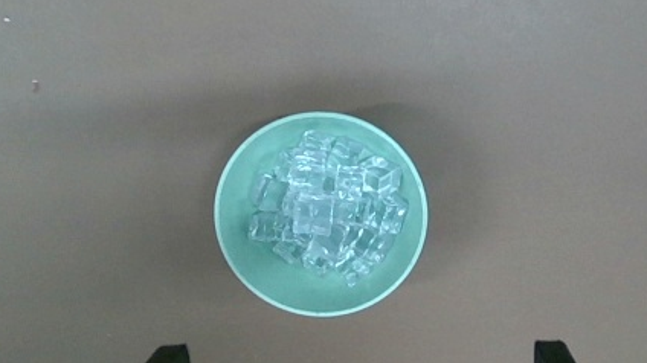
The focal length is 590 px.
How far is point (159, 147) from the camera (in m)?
0.416
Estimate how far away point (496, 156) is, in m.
0.423
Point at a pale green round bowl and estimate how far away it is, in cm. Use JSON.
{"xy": [292, 289], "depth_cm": 39.8}
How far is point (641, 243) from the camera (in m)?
0.437
